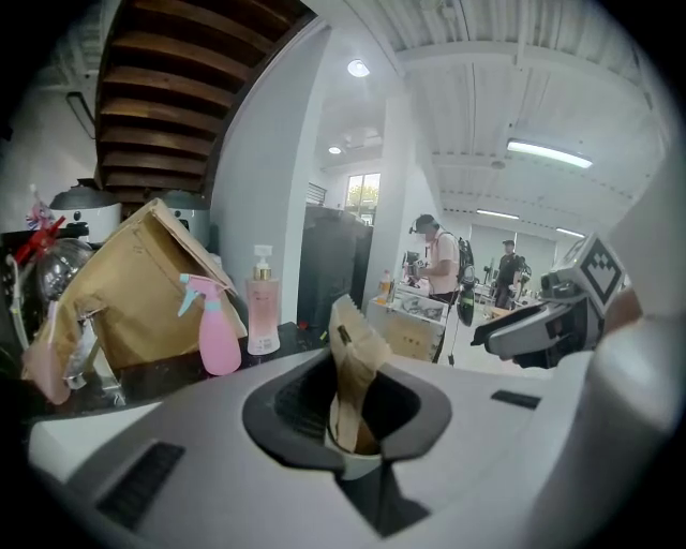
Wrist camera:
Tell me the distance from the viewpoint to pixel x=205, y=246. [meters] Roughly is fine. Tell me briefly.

The camera is separated from pixel x=205, y=246 by 1.02 m.

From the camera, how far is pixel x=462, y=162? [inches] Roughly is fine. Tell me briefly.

The z-distance from the camera to pixel x=462, y=162 is 83 in.

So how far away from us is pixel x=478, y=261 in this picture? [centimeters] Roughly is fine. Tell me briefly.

In this image, the depth of pixel x=478, y=261 is roughly 427 cm.

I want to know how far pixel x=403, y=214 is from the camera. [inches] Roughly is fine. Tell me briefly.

From where the picture was taken, pixel x=403, y=214 is about 48 in away.

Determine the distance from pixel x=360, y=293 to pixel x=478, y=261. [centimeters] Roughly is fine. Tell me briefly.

The straight-line distance between pixel x=360, y=293 and pixel x=478, y=261 is 505 cm.

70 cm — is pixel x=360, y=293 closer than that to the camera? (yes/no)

No

